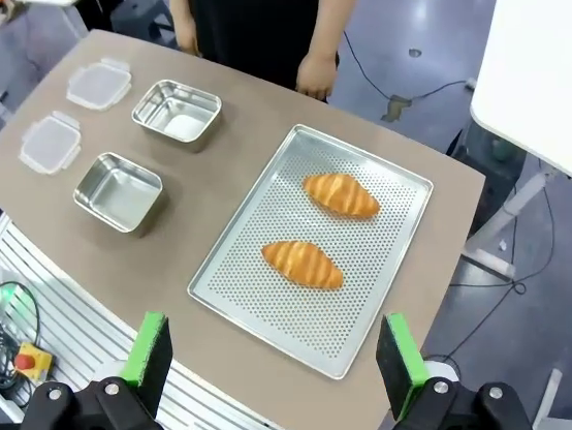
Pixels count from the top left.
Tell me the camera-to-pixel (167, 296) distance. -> The depth is 64.2 cm.
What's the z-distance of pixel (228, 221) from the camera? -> 69.2 cm or so.
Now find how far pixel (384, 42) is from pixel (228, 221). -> Roughly 188.0 cm.
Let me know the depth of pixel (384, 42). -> About 206.9 cm from the camera.
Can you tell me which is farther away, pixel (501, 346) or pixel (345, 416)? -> Pixel (501, 346) is further.
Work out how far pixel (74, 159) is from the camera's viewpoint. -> The depth is 78.1 cm.
